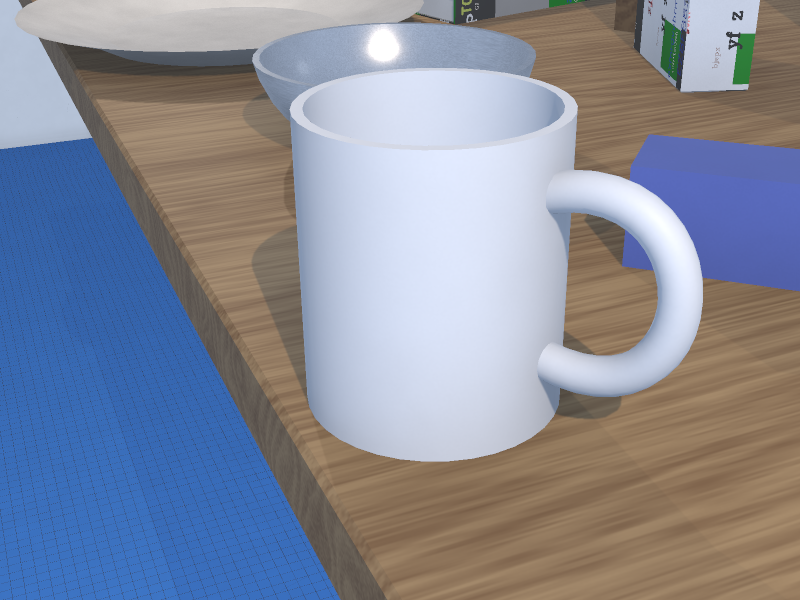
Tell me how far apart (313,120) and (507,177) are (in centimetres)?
6.1

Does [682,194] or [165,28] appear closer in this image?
[682,194]

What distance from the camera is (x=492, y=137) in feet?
0.945

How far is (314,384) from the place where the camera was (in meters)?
0.275

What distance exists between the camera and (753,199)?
336 mm

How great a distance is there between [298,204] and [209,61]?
371 mm

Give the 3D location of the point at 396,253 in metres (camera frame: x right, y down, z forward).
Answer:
(-0.001, -0.010, 0.238)

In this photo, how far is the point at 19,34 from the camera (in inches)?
128.55

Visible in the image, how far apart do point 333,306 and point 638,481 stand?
8.4 cm

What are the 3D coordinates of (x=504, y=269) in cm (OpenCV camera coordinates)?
(2.4, -0.7, 24.3)

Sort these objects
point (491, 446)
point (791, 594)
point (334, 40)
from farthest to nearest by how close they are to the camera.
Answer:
point (334, 40), point (491, 446), point (791, 594)

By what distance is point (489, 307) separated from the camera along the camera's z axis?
0.245 m

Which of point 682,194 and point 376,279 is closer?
point 376,279

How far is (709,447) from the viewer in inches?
10.46

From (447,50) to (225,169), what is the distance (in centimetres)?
13.3

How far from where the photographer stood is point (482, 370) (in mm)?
252

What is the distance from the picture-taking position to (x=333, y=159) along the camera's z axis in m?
0.236
